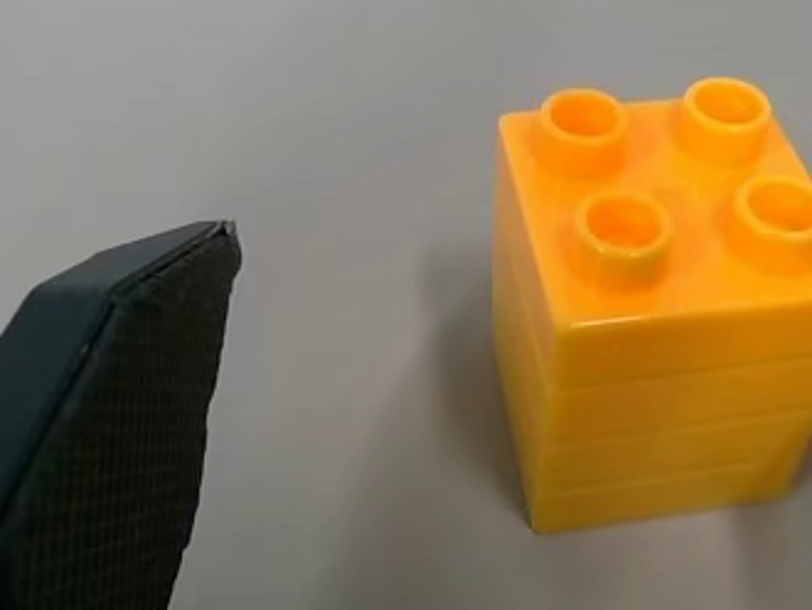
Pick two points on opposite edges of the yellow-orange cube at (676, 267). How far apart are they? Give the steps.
True size ≈ 4.8 cm
Endpoints: (651, 102), (713, 508)
Size in pixels = √((713 − 651)² + (508 − 102)²) = 411 px
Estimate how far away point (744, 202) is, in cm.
9.6
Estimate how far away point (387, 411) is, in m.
0.12
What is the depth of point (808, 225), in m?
0.10
